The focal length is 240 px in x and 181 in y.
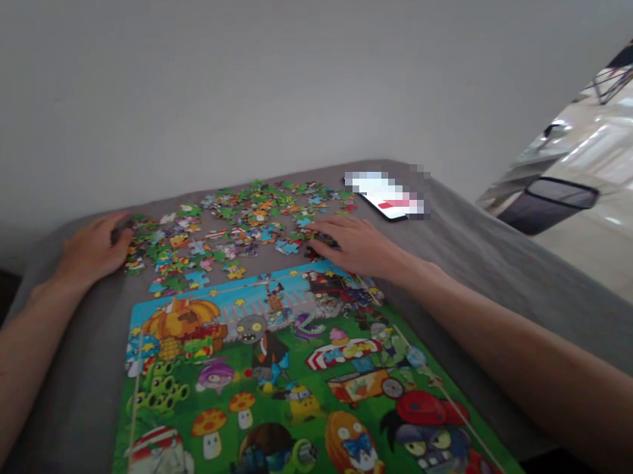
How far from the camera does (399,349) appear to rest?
10.67 inches

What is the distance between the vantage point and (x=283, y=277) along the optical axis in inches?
12.66

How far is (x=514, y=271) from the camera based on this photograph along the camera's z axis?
1.144ft

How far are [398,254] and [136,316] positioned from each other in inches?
12.40

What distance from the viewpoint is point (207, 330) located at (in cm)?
26.4

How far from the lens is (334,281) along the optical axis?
325mm

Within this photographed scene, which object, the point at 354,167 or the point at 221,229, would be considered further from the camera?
the point at 354,167

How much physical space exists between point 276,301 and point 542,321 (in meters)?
0.283

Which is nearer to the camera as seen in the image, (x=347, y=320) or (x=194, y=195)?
(x=347, y=320)

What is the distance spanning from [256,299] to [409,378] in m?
0.179

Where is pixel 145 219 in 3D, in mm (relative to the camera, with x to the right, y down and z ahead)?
(-287, -39, 369)

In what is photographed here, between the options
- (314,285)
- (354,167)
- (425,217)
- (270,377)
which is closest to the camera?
(270,377)

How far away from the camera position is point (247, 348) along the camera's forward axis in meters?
0.255

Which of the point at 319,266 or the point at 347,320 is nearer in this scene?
the point at 347,320

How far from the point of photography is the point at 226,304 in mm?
288

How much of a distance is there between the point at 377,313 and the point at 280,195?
294 mm

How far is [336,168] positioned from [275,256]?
0.941 ft

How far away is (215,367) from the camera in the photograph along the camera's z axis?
0.240m

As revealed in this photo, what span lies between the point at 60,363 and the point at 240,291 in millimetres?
201

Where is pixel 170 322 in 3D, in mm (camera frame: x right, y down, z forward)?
(-167, 132, 264)

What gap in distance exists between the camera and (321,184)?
464 mm

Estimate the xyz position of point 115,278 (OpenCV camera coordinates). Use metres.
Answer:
(-0.271, 0.076, 0.295)

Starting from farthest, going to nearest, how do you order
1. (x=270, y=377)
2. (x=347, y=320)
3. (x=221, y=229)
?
(x=221, y=229)
(x=347, y=320)
(x=270, y=377)
